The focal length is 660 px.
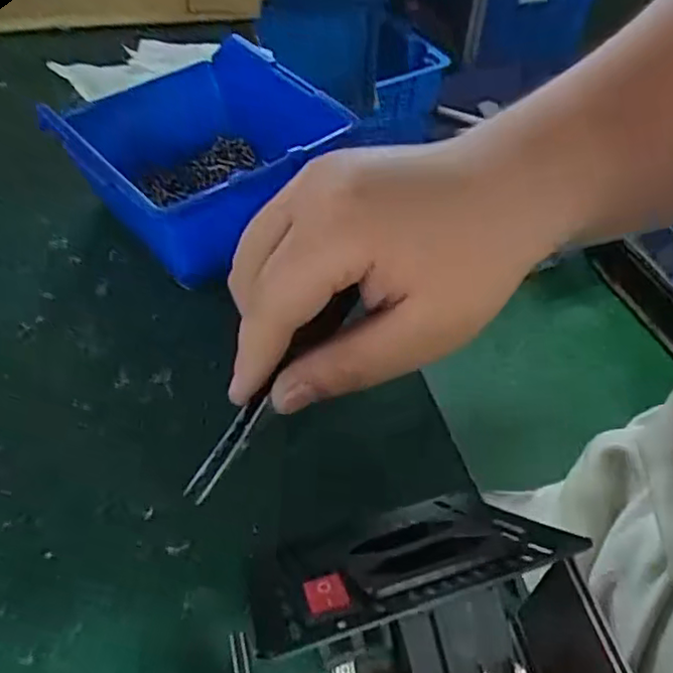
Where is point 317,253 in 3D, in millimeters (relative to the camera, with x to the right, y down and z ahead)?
(-6, -26, 208)

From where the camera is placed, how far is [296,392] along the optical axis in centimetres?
22.6

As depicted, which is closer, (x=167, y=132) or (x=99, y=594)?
(x=99, y=594)

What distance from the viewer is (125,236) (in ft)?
1.105

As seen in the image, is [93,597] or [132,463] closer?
[93,597]

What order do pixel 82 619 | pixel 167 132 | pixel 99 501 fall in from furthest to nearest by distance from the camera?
pixel 167 132 > pixel 99 501 > pixel 82 619

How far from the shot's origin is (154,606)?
0.764 feet

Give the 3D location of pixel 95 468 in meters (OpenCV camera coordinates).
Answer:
(-0.099, 0.054, 0.268)

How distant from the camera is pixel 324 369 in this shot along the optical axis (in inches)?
8.79

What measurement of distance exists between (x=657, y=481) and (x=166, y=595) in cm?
22.0

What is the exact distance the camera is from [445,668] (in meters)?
0.179

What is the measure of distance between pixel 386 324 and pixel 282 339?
3.5cm

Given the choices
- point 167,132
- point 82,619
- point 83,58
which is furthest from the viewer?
point 83,58

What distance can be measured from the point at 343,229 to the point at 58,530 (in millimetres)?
159

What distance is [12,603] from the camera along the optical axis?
0.229 metres

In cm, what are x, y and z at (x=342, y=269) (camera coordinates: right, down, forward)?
(0.2, -2.2, 21.1)

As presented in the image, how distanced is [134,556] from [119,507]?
22mm

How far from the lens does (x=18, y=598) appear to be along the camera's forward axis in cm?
23.0

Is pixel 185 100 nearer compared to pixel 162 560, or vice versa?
pixel 162 560

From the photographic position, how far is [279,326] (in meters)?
0.217

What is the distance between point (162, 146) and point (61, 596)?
0.258m

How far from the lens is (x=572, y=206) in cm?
25.5

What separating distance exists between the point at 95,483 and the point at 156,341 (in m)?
0.075
